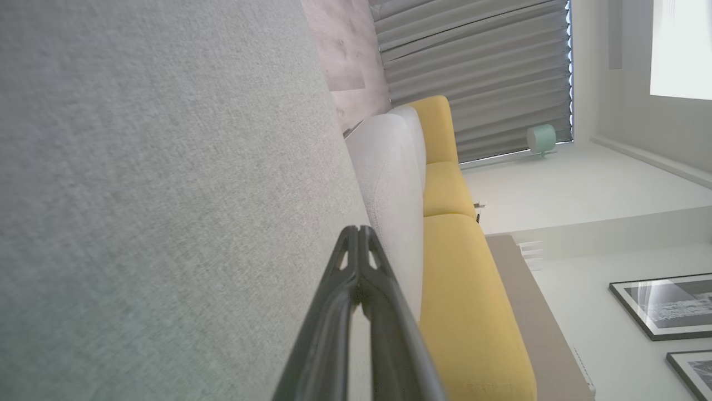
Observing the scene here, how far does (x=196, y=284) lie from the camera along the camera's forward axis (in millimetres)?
125

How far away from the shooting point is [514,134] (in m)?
3.350

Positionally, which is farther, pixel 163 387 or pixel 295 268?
pixel 295 268

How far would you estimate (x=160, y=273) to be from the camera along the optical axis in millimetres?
111

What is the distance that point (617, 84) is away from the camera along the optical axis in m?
2.636

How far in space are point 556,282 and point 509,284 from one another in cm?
53.8

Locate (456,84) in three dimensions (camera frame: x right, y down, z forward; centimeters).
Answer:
(122.2, -153.6, 326.1)

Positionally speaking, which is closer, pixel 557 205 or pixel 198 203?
pixel 198 203

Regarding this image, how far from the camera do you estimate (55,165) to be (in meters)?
0.085

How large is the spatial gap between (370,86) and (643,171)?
7.837ft

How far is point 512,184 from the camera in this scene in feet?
8.552

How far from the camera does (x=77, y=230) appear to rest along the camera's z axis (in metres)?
0.088

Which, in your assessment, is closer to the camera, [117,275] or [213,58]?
[117,275]

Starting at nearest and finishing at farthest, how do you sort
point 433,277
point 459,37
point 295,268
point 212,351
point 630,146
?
1. point 212,351
2. point 295,268
3. point 433,277
4. point 630,146
5. point 459,37

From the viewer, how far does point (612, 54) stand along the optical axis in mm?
2622

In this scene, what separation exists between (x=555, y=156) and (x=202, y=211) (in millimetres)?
3677

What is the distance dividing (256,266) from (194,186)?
5.7cm

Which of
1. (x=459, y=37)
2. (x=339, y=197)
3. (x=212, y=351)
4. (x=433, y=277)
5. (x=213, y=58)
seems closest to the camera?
(x=212, y=351)

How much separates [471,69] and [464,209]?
2276 mm

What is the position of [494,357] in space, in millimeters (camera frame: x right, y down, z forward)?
(413, 435, 794)

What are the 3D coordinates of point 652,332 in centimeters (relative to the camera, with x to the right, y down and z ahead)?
(144.0, 58.7, 122.3)

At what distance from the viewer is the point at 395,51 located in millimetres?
3255

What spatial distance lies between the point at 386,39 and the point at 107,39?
3.725 m
